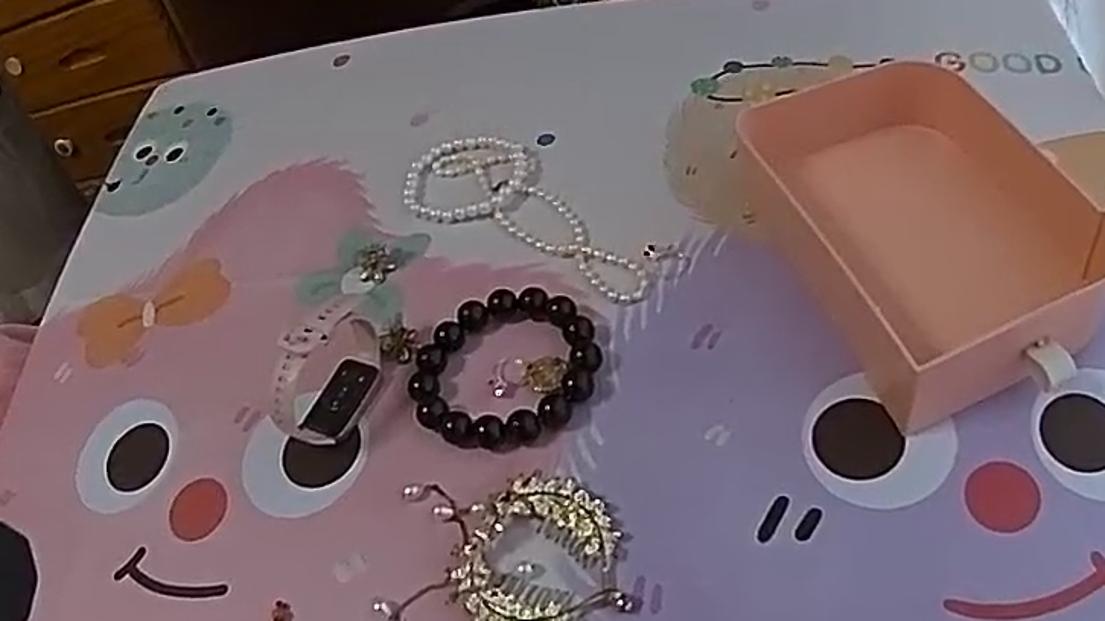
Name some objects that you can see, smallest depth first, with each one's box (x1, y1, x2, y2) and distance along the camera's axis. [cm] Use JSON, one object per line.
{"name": "black bead bracelet", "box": [408, 286, 604, 451], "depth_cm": 40.7}
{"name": "white pearl necklace", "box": [405, 135, 653, 304], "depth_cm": 51.3}

